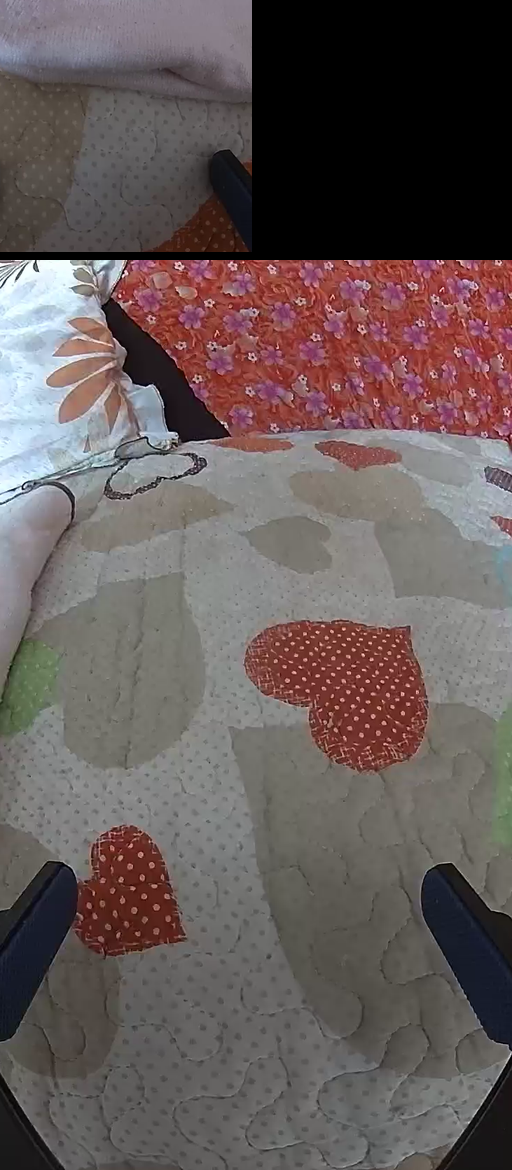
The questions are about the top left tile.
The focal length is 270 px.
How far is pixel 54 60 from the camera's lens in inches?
3.38

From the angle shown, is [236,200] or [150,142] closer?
[236,200]

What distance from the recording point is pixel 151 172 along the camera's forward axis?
0.109 metres

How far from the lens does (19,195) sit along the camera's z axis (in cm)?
10.1

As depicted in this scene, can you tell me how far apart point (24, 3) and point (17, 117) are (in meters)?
0.049

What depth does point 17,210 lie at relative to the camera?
100mm

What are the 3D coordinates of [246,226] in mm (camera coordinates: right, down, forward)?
(43, 37, 83)

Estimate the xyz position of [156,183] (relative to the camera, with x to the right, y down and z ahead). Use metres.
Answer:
(0.013, 0.024, 0.108)

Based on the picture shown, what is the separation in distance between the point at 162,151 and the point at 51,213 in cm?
5.2

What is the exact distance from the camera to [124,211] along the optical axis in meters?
0.104

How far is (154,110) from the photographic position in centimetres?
11.5

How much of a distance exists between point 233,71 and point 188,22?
27mm

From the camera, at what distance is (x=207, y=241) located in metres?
0.105

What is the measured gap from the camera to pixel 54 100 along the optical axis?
111mm

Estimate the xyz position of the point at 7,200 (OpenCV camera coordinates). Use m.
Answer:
(-0.048, 0.033, 0.100)

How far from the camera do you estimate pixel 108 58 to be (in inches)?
3.46

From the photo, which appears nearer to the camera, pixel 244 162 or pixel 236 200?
pixel 236 200

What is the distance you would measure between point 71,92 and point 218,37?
66 mm

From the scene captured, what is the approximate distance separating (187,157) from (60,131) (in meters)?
0.055

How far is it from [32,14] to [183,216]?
100mm
